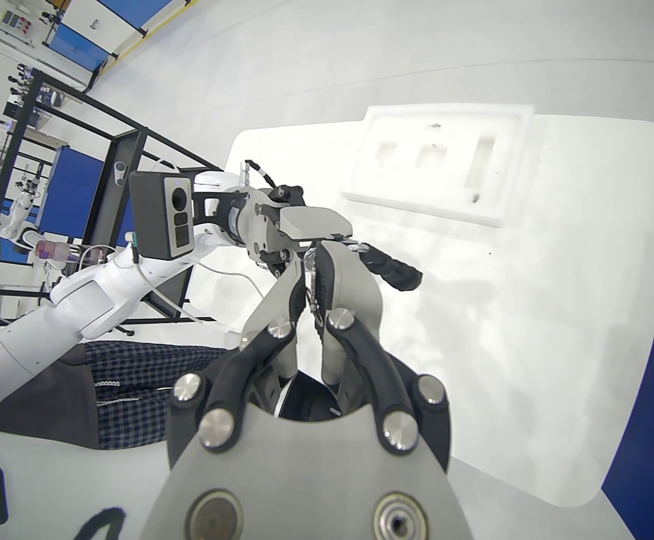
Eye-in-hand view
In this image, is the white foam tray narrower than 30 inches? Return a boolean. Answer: true
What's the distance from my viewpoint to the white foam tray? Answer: 17.2 inches
